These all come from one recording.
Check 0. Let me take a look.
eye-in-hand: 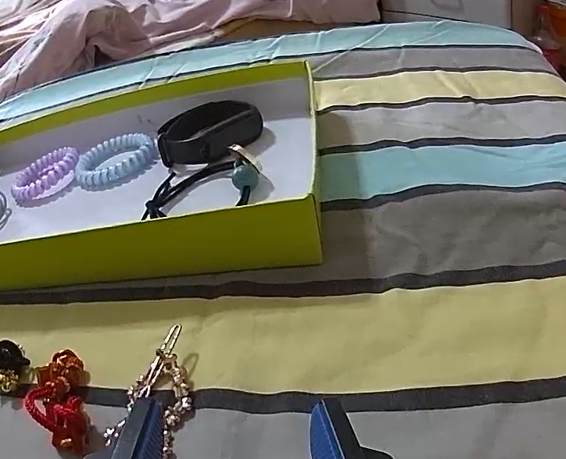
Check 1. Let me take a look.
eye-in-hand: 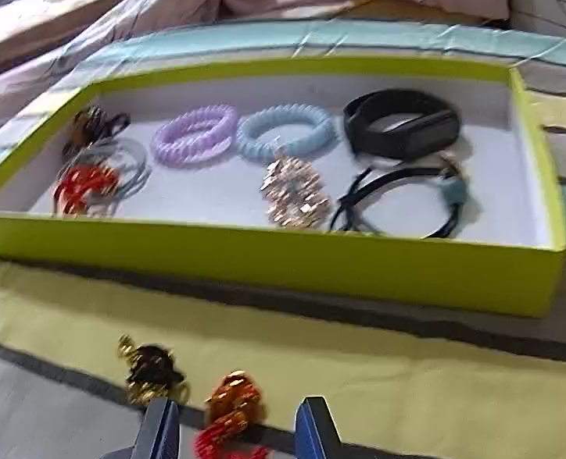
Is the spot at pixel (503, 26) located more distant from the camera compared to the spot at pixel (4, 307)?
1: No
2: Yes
2

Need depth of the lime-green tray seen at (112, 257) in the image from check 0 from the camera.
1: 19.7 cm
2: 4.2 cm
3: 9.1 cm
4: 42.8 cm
1

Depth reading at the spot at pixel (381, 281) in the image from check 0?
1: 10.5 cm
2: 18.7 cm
2

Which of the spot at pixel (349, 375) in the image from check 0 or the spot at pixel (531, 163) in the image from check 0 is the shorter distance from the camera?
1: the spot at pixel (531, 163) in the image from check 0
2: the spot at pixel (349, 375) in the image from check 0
2

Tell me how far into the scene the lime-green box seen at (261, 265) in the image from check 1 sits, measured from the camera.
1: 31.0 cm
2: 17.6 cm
2

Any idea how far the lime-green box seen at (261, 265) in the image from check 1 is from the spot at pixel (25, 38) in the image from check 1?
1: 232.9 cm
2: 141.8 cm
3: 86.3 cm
3

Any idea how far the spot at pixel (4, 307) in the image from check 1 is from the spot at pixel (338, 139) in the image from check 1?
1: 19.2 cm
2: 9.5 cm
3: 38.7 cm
1

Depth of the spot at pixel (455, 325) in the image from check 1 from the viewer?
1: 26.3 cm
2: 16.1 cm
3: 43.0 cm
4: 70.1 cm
2

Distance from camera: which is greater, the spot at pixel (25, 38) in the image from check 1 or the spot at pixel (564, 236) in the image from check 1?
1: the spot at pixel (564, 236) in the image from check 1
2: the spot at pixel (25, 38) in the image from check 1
2

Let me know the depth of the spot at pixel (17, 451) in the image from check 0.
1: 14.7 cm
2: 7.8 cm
1

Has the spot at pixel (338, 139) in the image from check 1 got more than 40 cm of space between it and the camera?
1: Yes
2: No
2

